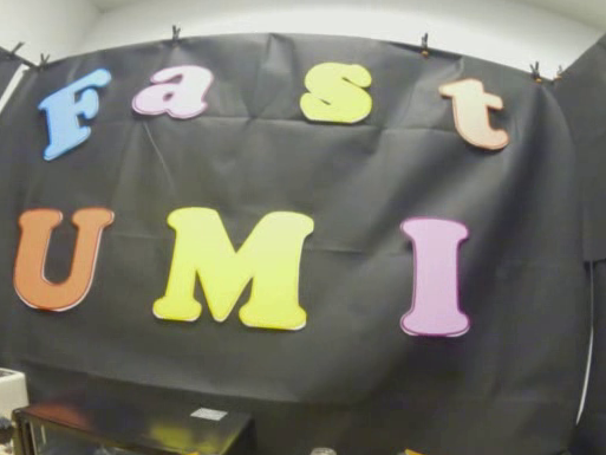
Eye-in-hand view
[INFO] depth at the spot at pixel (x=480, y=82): 1088 mm
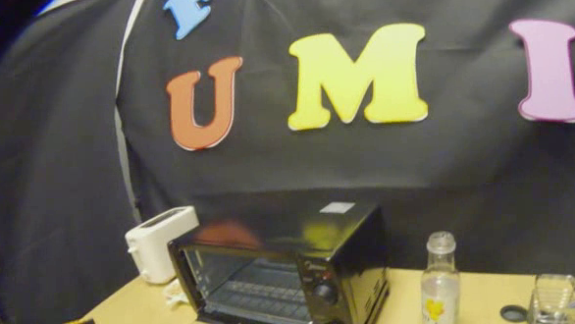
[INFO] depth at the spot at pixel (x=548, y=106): 529 mm
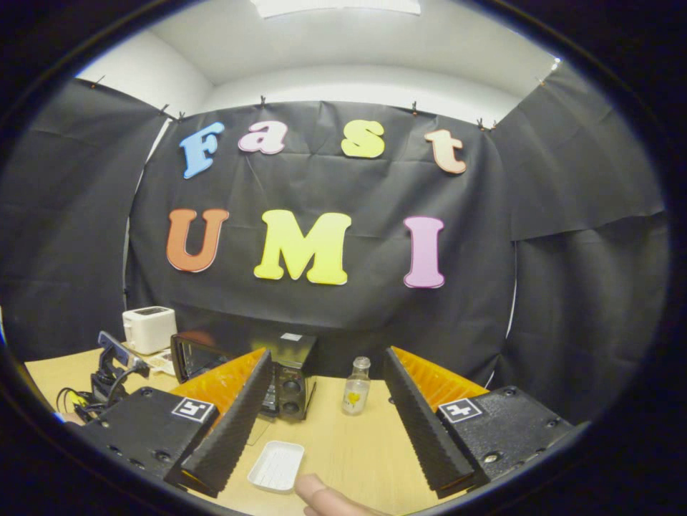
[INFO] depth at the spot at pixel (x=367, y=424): 426 mm
